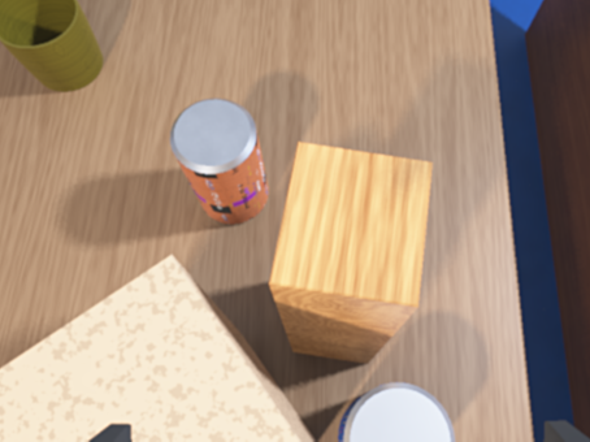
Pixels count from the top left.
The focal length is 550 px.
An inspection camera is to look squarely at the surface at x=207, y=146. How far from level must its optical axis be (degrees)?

Roughly 90 degrees.

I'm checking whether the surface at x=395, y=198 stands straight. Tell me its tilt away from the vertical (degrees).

Roughly 90 degrees.

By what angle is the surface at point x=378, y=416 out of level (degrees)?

Roughly 0 degrees.

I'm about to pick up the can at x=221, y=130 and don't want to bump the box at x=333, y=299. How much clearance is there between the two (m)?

Roughly 0.07 m.

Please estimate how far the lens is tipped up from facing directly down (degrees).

Roughly 20 degrees.

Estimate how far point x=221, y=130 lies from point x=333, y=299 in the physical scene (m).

Roughly 0.22 m.

